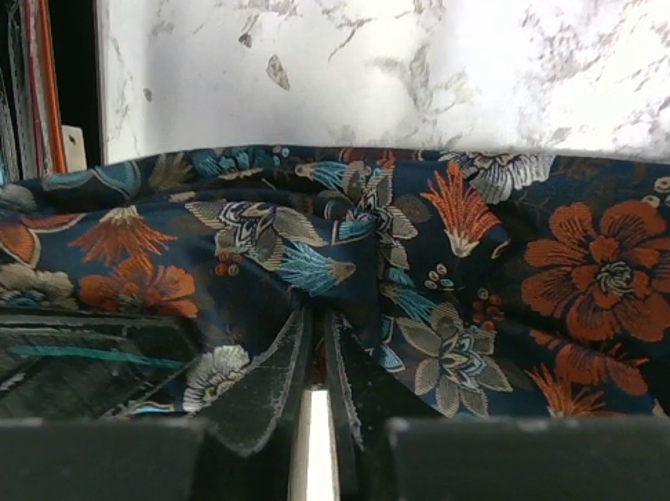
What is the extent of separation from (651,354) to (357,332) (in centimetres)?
6.4

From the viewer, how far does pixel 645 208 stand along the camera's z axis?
0.336 feet

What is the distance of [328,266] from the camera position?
5.25 inches

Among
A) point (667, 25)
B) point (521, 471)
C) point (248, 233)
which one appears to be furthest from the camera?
point (248, 233)

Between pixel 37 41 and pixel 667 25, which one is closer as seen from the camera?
pixel 667 25

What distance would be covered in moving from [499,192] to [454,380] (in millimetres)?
48

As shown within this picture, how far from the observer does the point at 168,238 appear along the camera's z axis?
5.40 inches

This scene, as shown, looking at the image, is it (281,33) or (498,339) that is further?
(281,33)

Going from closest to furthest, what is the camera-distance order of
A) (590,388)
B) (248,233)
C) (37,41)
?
1. (590,388)
2. (248,233)
3. (37,41)

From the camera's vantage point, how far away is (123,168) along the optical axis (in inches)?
6.33

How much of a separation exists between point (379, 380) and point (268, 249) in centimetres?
5.3

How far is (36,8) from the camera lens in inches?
7.70

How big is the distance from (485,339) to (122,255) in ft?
0.31

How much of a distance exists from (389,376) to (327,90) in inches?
3.30

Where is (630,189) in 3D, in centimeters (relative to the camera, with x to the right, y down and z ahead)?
(5.6, -1.2, 10.3)

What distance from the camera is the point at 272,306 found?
138mm

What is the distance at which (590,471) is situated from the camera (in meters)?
0.03

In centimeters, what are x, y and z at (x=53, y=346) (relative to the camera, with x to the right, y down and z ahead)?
(-6.7, 2.3, 12.7)

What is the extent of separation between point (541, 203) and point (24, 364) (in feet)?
0.40

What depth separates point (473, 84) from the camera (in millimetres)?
119

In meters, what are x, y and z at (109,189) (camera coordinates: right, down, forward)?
(-0.067, -0.018, 0.158)

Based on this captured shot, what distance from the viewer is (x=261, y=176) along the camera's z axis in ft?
0.53

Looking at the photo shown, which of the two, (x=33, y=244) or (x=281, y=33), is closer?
(x=33, y=244)
